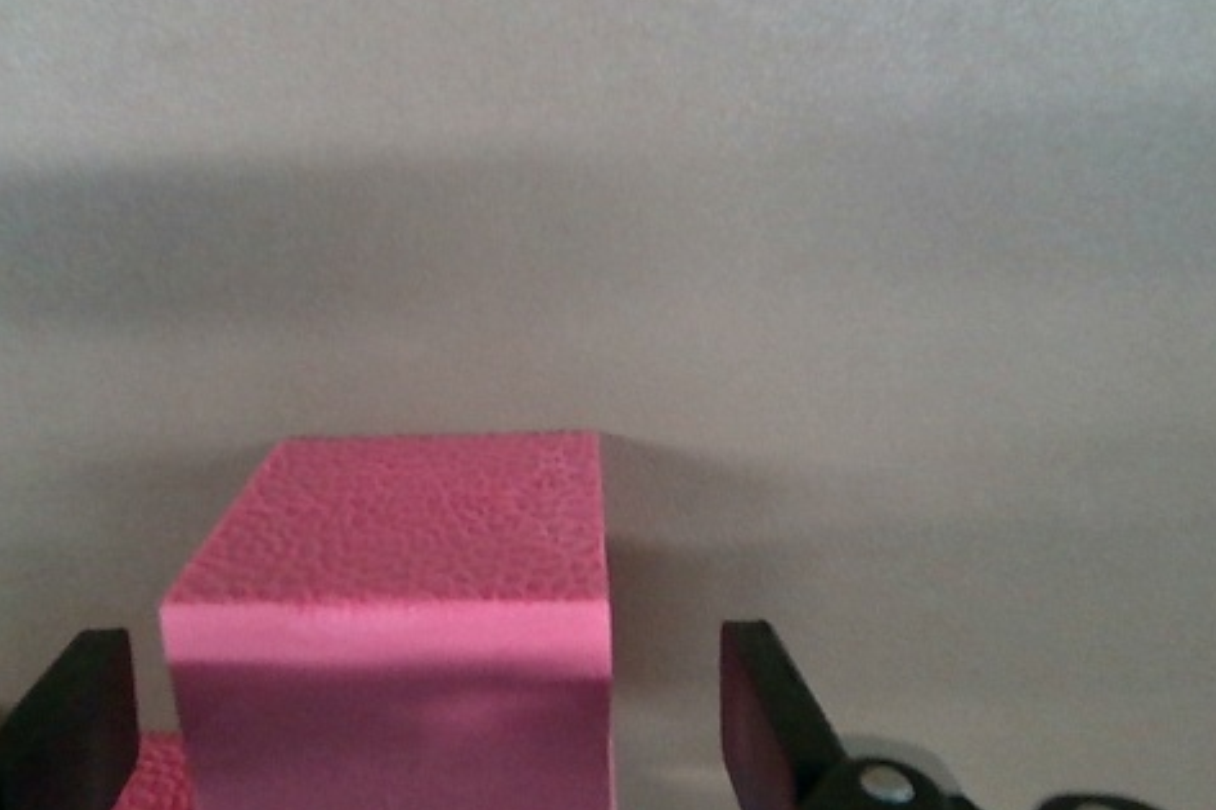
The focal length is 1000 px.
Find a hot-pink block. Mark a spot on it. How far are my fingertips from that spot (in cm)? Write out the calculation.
Where the fingertips would meet: pixel (431, 636), depth ≈ 16.4 cm
Hot-pink block: pixel (384, 628), depth ≈ 12.7 cm
Forward = object depth − fingertip depth = 12.7 − 16.4 = -3.7 cm
Right of the fingertips ≈ -0.4 cm
Down from the fingertips ≈ -1.4 cm
Total distance = √(forward² + right² + down²) = √((-3.7)² + (-0.4)² + (-1.4)²) = 4.0 cm
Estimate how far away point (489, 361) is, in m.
0.181
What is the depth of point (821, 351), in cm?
17.8
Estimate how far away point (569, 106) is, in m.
0.172
